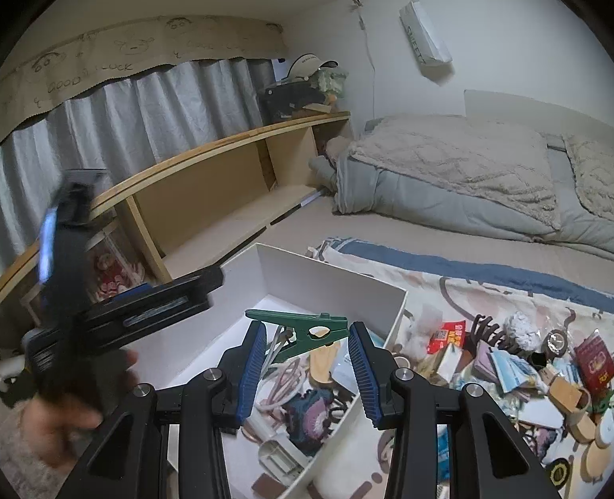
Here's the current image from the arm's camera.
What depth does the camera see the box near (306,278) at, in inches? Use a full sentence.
From where the picture was taken, the box near (306,278) is about 15.0 in away.

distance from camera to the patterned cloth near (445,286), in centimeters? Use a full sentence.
Measured from the camera, the patterned cloth near (445,286) is 38.7 cm away.

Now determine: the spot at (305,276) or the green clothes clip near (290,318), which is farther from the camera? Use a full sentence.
For the spot at (305,276) versus the green clothes clip near (290,318), the deeper object is the spot at (305,276).

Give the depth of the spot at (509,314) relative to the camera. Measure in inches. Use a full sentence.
The range from the camera to the spot at (509,314) is 11.2 in.

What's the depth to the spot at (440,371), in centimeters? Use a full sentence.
The distance between the lens and the spot at (440,371) is 21.4 cm.

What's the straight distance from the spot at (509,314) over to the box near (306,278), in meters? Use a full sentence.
The spot at (509,314) and the box near (306,278) are 0.347 m apart.

